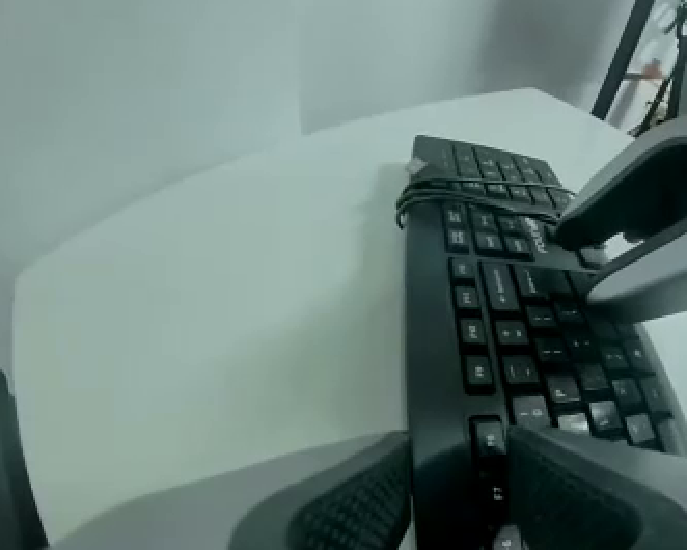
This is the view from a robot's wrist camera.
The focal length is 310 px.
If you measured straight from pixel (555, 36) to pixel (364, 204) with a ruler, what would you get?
949 millimeters
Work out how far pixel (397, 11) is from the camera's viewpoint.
446 millimeters
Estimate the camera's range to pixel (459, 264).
149 millimeters
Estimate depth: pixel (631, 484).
41 millimeters
